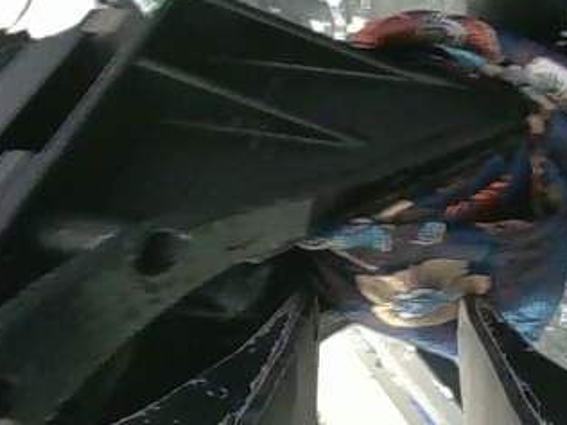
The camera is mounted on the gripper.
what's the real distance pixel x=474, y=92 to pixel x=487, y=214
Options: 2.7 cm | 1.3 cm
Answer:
2.7 cm
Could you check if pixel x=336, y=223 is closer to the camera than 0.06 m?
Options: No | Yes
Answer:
No
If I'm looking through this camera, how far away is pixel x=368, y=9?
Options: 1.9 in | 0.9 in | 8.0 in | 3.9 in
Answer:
8.0 in
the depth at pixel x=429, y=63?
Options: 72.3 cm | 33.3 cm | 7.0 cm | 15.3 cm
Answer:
15.3 cm
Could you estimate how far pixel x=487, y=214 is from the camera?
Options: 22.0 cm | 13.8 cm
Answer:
13.8 cm
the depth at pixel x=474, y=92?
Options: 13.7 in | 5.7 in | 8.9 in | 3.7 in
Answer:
5.7 in
